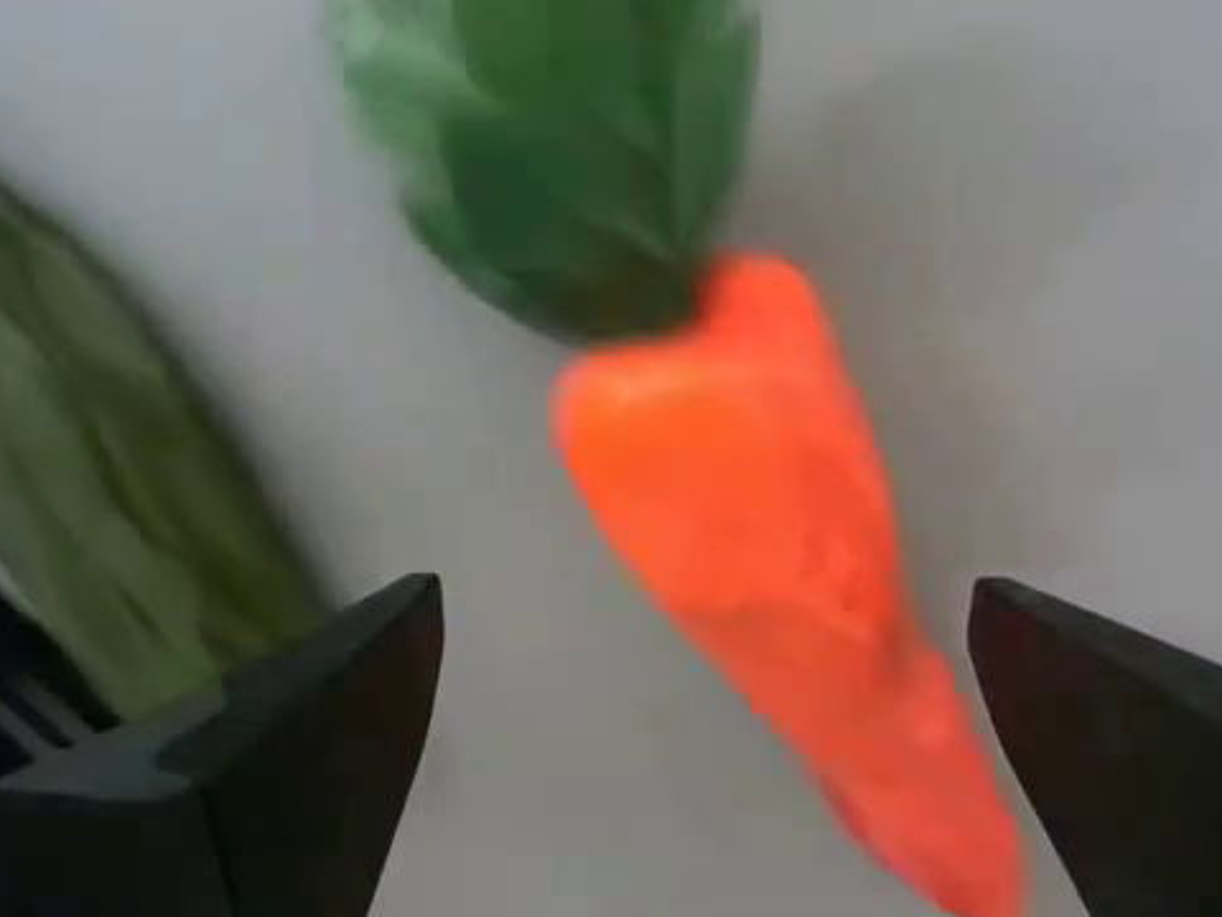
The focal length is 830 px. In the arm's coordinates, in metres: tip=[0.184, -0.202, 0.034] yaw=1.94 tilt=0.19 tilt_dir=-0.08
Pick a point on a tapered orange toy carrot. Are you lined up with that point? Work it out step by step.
Tapered orange toy carrot: pixel (795, 551)
Where the gripper would land: (712, 584)
Gap right in the picture ≈ 0.011 m
Gap up in the picture ≈ 0.004 m
Picture right, in the arm's axes = (cos(yaw), sin(yaw)) = (cos(1.94), sin(1.94)) = (-0.361, 0.933)
Picture up, in the arm's axes = (-sin(yaw), cos(yaw)) = (-0.933, -0.361)
Move = gap right × picture right + gap up × picture up = 0.011 × (-0.361, 0.933) + 0.004 × (-0.933, -0.361) = (-0.008, 0.009) m
Goal = tip + move = (0.184, -0.202) + (-0.008, 0.009) = (0.176, -0.193) m
Distance to move = √((-0.008)² + 0.009²) = 0.012 m
Lined up (within 0.02 m)? 0.012 < 0.02, so yes
